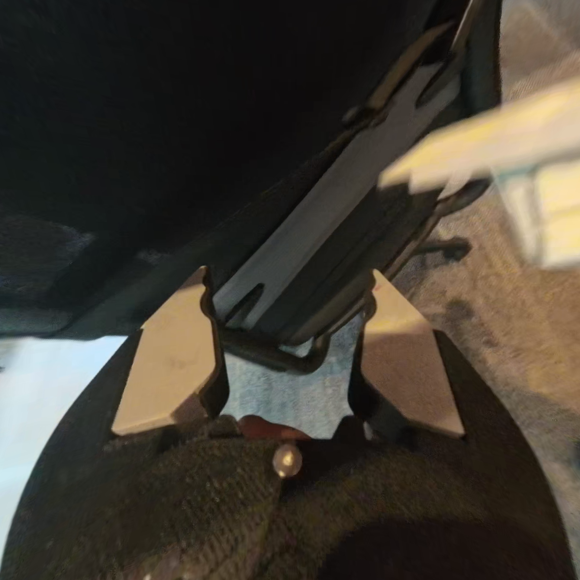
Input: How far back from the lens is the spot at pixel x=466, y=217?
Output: 0.748 m
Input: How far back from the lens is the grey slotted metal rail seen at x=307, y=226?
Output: 0.286 m
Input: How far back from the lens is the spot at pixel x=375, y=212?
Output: 0.341 m
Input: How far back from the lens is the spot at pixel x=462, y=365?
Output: 0.074 m
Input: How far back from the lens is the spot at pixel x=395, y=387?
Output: 0.068 m
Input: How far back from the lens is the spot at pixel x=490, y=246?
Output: 0.694 m
